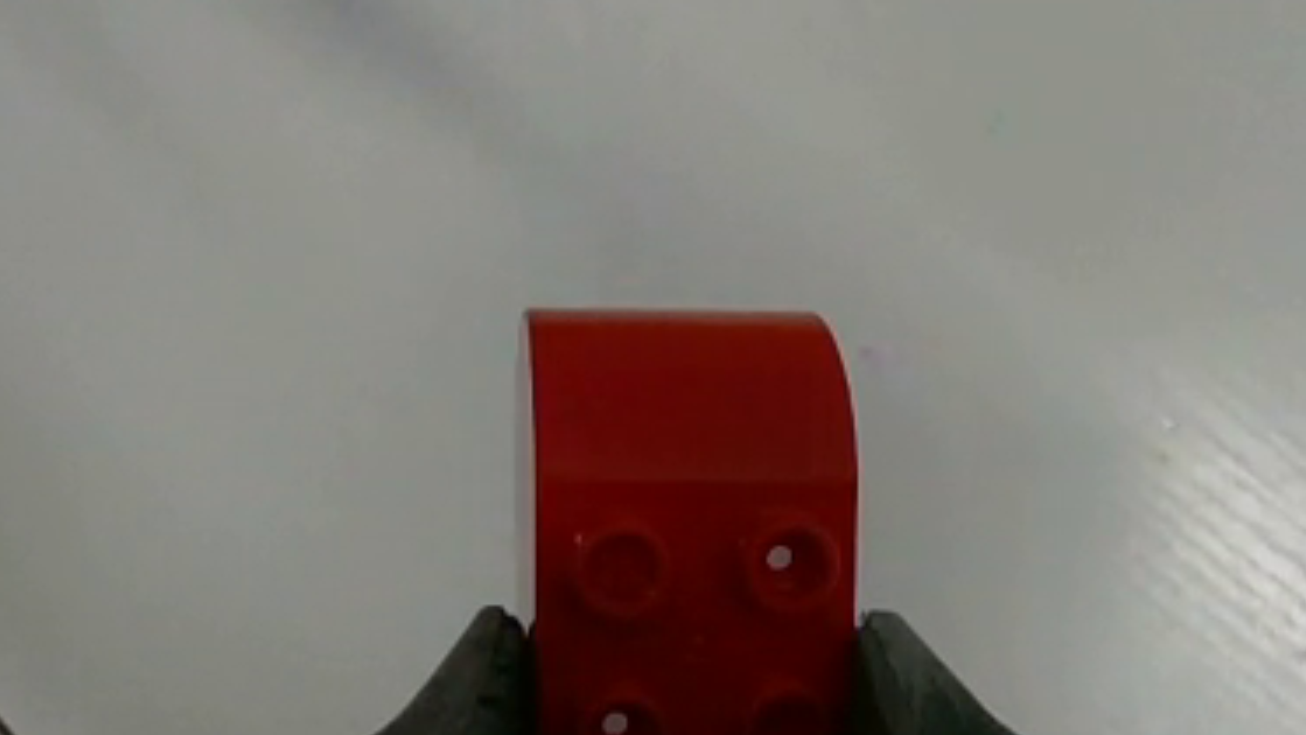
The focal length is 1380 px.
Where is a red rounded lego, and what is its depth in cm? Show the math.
Position in the image: (691, 432)
Edges: (534, 602), (852, 597)
Apparent span = √((852 − 534)² + (602 − 597)²) = 318 px
Physical span ≈ 3.1 cm
Distance = focal length × physical span / apparent span = 1380 × 3.1 / 318 = 13.5 cm
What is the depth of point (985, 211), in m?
0.352
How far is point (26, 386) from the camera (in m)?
0.429
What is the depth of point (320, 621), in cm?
39.9
